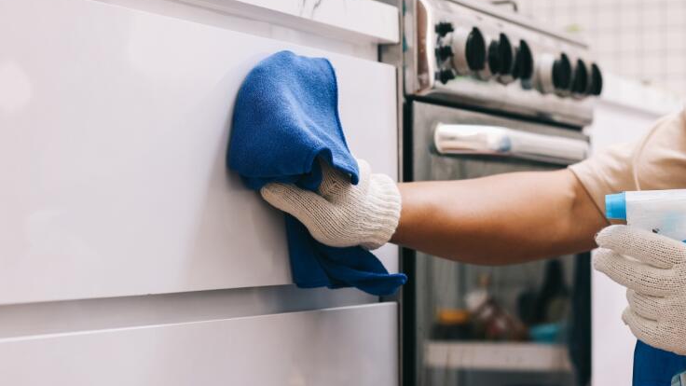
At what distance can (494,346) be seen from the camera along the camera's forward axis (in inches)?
55.1

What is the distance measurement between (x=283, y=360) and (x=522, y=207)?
33 centimetres

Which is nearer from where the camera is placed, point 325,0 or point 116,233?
point 116,233

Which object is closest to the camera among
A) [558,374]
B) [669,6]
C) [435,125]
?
[435,125]

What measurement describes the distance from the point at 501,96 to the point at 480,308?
1.00ft

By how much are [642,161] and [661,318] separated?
32cm

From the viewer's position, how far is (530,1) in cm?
267

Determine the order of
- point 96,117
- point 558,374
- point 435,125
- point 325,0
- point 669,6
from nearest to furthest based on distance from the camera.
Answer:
point 96,117
point 325,0
point 435,125
point 558,374
point 669,6

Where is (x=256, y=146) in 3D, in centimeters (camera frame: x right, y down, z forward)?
(-7, -4, 77)

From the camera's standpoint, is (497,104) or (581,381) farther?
(581,381)

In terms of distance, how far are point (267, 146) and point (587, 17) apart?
203 centimetres

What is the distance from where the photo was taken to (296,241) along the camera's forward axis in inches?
33.6

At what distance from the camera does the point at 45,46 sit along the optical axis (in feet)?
2.17

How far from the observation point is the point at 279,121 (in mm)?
764

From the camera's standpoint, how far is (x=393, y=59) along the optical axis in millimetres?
1044

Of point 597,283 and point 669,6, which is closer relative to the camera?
point 597,283

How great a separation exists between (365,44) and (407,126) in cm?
10

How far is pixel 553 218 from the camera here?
1.05m

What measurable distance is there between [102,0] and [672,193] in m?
0.47

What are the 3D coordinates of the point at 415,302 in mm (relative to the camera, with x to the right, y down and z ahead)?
(79, 120, 1054)

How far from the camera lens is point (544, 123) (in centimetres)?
137

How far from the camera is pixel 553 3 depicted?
8.68 feet

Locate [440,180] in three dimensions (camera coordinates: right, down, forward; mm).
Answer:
(111, -14, 1100)
